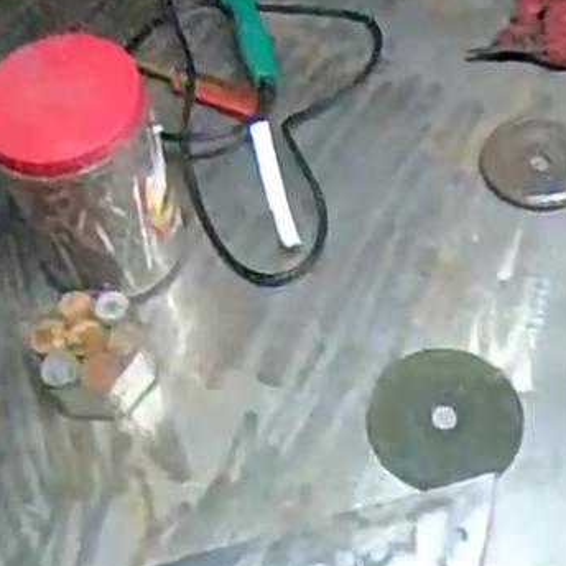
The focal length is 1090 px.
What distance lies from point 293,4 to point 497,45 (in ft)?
0.59

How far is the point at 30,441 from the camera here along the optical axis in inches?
28.83

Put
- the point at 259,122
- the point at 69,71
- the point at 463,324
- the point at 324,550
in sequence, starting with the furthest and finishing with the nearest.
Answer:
1. the point at 259,122
2. the point at 463,324
3. the point at 69,71
4. the point at 324,550

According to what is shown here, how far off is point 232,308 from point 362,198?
0.13 meters

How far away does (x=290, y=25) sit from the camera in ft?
2.98

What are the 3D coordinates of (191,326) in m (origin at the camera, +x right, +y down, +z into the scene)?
(-0.063, 0.030, 0.760)

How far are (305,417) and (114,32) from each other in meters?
0.39

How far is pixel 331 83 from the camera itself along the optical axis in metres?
0.87

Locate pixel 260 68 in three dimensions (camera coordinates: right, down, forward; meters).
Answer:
(-0.018, -0.174, 0.880)

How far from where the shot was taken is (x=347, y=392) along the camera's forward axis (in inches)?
28.73

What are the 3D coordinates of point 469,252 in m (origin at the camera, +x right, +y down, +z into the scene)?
(0.132, -0.021, 0.770)

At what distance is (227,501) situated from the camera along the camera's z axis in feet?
2.28

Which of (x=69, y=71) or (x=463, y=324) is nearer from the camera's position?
(x=69, y=71)

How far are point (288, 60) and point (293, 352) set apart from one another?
27.1 centimetres

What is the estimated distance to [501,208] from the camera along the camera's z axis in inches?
31.14

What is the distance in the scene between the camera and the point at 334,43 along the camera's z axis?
0.90 m

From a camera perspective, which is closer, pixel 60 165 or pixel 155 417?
pixel 60 165

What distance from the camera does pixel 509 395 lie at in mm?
715

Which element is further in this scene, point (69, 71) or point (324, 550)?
point (69, 71)

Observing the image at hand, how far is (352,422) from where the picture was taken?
72.0 centimetres

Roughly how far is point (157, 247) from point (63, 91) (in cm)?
15.1

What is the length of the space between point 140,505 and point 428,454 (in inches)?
7.19

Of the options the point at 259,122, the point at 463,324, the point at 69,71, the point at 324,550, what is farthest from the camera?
the point at 259,122
